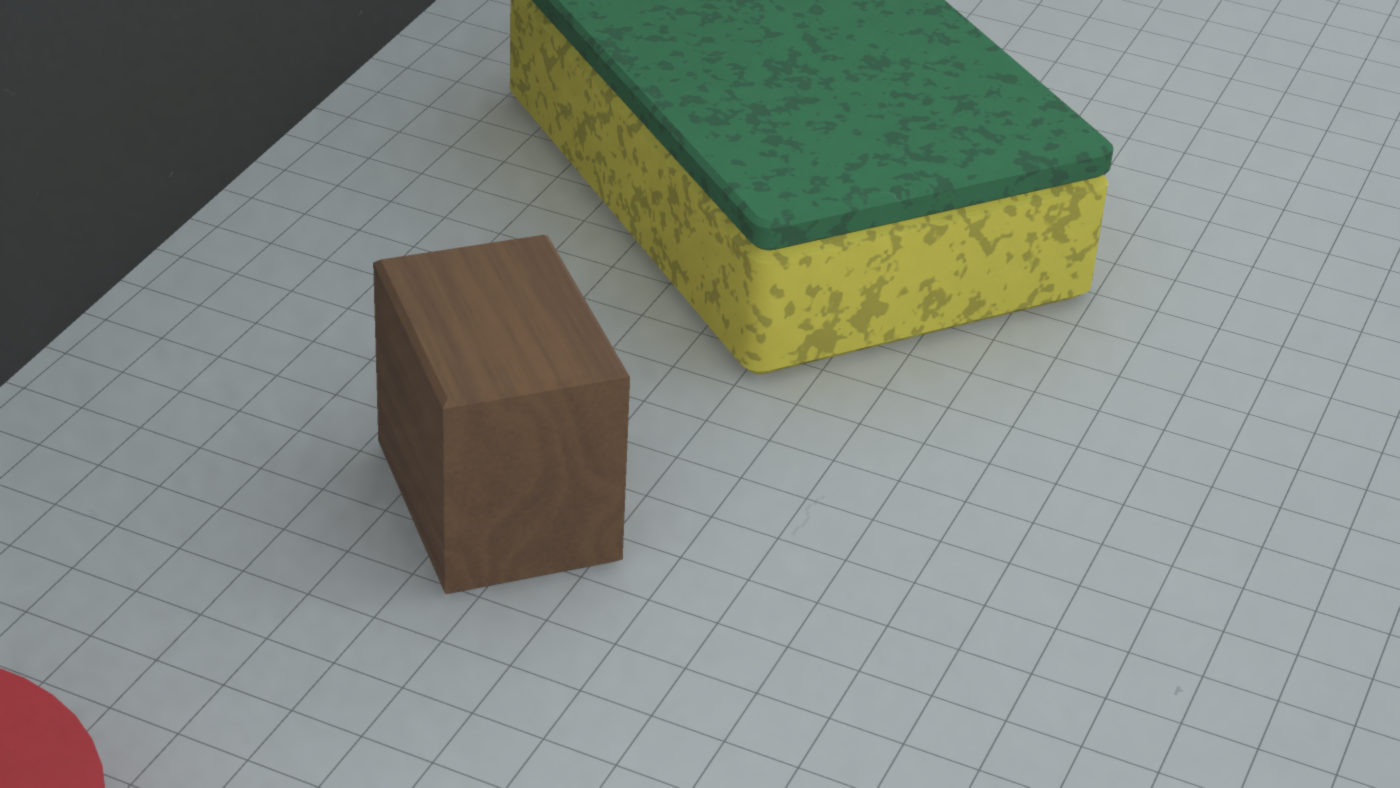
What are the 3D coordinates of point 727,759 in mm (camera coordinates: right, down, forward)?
(4, 53, 377)

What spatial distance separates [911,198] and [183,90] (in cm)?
13.4

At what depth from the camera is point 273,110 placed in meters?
0.51

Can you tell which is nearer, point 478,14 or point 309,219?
point 309,219

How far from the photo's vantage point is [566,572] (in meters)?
0.41

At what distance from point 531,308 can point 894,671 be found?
79 mm

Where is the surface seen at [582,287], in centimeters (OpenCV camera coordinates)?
(-2.1, -1.9, 47.5)

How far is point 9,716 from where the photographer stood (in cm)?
35.0

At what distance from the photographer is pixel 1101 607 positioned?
1.341ft

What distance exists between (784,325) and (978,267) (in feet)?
0.13

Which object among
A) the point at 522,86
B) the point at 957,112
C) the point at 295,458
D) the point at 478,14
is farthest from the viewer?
the point at 478,14

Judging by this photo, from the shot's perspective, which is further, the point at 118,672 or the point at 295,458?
the point at 295,458

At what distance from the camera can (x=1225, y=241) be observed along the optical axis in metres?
0.50

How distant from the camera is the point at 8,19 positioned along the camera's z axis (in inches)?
16.35

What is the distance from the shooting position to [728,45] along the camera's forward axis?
485mm

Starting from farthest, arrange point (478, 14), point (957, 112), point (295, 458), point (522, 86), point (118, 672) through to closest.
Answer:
1. point (478, 14)
2. point (522, 86)
3. point (957, 112)
4. point (295, 458)
5. point (118, 672)

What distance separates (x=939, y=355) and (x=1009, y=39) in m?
0.12

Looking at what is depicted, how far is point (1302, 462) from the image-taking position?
17.42 inches

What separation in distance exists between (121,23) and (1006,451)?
168 millimetres

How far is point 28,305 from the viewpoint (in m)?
0.44

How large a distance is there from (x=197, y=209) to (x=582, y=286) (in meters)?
0.08

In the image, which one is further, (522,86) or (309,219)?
(522,86)

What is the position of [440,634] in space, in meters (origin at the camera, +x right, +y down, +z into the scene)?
(-0.039, 0.037, 0.396)
